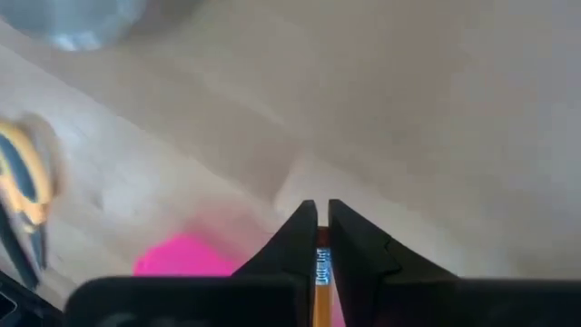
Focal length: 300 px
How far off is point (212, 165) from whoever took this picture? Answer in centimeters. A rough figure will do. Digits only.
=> 17
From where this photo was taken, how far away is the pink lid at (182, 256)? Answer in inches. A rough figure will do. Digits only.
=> 8
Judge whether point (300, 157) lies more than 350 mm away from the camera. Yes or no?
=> no
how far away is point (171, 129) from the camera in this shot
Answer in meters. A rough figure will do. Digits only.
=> 0.17
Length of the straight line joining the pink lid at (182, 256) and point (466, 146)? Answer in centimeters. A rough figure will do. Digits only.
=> 18
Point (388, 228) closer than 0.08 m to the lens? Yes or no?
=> no
